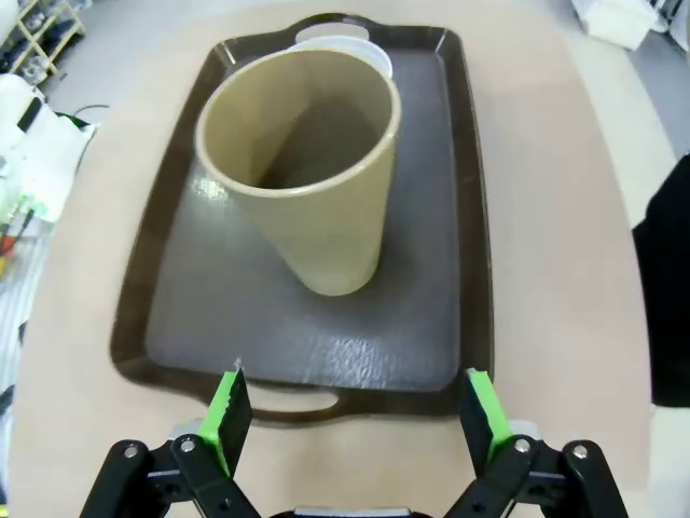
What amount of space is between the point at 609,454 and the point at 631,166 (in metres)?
1.514

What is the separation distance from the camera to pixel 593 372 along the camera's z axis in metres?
0.251

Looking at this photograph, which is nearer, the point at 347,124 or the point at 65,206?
the point at 347,124

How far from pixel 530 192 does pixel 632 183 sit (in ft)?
4.460

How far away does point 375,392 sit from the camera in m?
0.262

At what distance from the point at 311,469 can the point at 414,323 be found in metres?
0.128

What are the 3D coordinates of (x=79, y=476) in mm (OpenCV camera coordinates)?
(-242, 186, 254)

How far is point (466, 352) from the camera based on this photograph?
0.258m

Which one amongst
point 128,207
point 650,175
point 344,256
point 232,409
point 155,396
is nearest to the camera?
point 232,409

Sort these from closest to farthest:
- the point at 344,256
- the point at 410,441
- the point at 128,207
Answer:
1. the point at 344,256
2. the point at 410,441
3. the point at 128,207

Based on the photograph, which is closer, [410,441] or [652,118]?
[410,441]

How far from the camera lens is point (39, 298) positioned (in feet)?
1.071

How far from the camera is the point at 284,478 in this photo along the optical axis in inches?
9.74

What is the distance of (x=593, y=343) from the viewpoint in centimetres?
25.9

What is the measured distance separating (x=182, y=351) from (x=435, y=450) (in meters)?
0.205

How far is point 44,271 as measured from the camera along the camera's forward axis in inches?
13.32

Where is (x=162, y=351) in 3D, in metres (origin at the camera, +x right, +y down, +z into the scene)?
(-0.153, 0.067, 0.289)

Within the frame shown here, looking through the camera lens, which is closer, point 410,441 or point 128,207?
point 410,441

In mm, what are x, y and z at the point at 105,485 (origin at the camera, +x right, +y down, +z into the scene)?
(-59, 52, 70)

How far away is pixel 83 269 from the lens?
333mm

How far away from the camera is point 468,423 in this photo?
123 millimetres

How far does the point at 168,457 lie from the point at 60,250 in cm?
37.5

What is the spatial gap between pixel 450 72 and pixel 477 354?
11.24 inches
